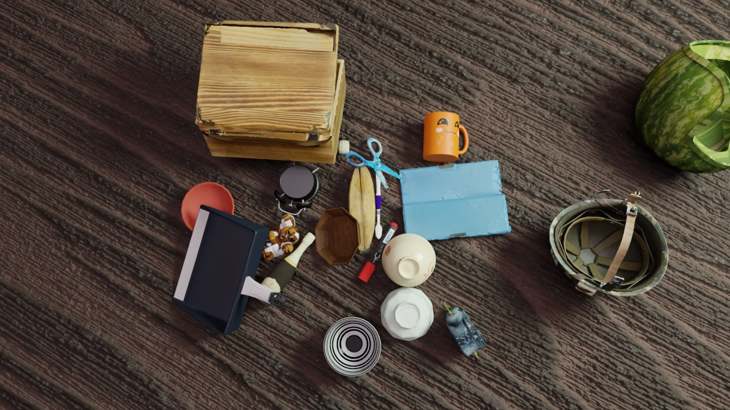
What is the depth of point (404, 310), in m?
1.091
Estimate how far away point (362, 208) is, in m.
1.148
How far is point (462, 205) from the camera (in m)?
1.153
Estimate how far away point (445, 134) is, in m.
1.136
